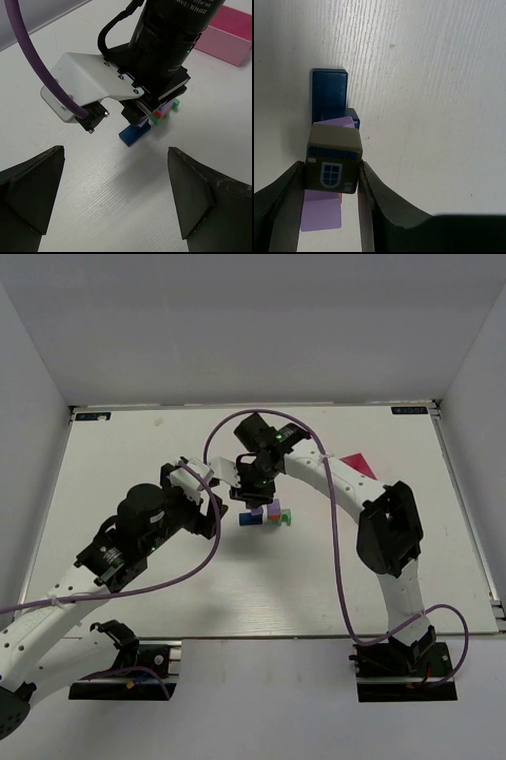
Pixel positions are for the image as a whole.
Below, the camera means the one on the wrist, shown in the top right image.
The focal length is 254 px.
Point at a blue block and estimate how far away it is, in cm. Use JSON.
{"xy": [328, 93], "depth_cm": 21.9}
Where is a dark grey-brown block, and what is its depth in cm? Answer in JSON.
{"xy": [334, 158], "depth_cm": 13.3}
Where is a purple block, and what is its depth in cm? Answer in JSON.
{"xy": [322, 211], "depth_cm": 17.6}
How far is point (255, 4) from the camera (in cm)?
19.4
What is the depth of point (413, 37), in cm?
21.9
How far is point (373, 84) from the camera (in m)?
0.234
